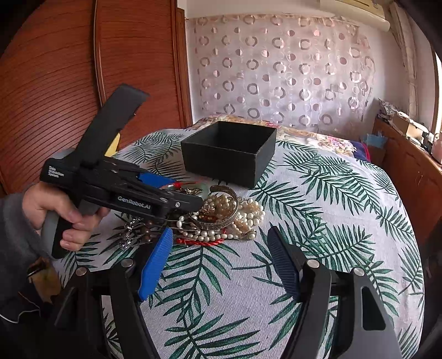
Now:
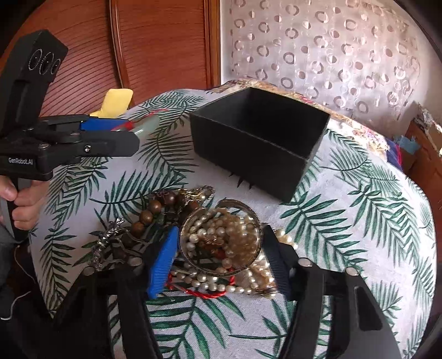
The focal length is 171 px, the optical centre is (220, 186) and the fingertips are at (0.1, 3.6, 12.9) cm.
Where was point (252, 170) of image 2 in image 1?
[225, 171]
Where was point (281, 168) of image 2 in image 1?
[241, 164]
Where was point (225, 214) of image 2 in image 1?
[213, 196]
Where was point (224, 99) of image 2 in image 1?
[200, 132]
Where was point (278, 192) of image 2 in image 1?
[244, 181]
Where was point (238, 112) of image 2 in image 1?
[211, 141]
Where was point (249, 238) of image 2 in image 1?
[230, 203]
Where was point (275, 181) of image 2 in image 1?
[240, 174]
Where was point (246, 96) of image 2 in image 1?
[216, 128]
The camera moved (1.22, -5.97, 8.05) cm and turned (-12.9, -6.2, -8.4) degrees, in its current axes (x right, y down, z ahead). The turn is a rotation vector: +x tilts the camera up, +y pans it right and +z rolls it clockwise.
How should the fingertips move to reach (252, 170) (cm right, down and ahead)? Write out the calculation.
In image 1: (225, 171)
Lens distortion: small
Corrected for the turn = (225, 171) rotated by (12.9, 6.2, 8.4) degrees = (250, 133)
Disparity in y = 133 - 170 = -37 px
Pixels from centre = 133 - 186 = -53 px
Depth = (focal length · move down - pixels from centre · move ahead) / disparity = (171 · (-5.97) - (-53) · 8.05) / (-37) = (-1020.87 - (-426.65)) / (-37) = -594.22 / (-37) = 16.1 cm
Right of the camera = (x - centre x) · depth / focal length = (252 - 220) · 16.1 / 171 = 3.0 cm
Down from the camera = (y - centre y) · depth / focal length = (170 - 186) · 16.1 / 171 = -1.5 cm
From the fingertips = (right, down, depth) - fingertips = (3.0, -1.5, 16.1) - (0.1, 3.6, 12.9) = (2.9, -5.1, 3.2) cm
Is that point where the fingertips would close? no
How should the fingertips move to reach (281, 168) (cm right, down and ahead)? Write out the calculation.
In image 1: (241, 164)
Lens distortion: small
Corrected for the turn = (241, 164) rotated by (12.9, 6.2, 8.4) degrees = (268, 127)
Disparity in y = 127 - 168 = -41 px
Pixels from centre = 127 - 186 = -59 px
Depth = (focal length · move down - pixels from centre · move ahead) / disparity = (171 · (-5.97) - (-59) · 8.05) / (-41) = (-1020.87 - (-474.95)) / (-41) = -545.92 / (-41) = 13.3 cm
Right of the camera ≈ 5.0 cm
Down from the camera ≈ -1.5 cm
From the fingertips = (right, down, depth) - fingertips = (5.0, -1.5, 13.3) - (0.1, 3.6, 12.9) = (4.9, -5.1, 0.4) cm
Is that point where the fingertips would close? no
